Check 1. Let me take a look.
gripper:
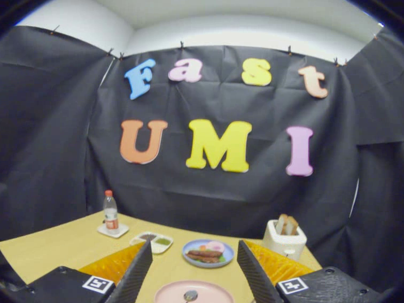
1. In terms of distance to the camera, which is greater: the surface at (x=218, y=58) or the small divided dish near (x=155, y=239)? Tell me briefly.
The surface at (x=218, y=58), I'd say.
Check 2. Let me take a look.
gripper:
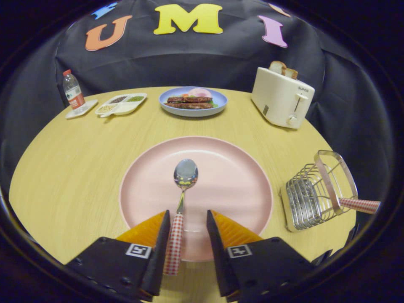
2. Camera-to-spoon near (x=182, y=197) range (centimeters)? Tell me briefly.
About 16.2 centimeters.
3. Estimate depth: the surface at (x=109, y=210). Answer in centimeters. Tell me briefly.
Maybe 13.6 centimeters.
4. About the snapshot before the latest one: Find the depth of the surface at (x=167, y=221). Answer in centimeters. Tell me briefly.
Roughly 90.3 centimeters.
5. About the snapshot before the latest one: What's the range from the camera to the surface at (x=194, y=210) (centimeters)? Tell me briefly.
Maybe 89.8 centimeters.
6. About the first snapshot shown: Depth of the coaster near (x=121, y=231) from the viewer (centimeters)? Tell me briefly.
Approximately 61.7 centimeters.
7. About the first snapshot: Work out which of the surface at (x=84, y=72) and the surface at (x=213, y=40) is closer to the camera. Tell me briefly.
the surface at (x=84, y=72)
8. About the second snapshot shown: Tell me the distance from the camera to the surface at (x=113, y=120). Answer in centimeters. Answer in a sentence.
The depth is 30.9 centimeters.
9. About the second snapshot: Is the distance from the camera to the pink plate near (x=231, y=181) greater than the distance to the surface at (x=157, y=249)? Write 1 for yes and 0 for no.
1
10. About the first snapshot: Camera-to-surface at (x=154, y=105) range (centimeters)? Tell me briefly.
Close to 106.4 centimeters.
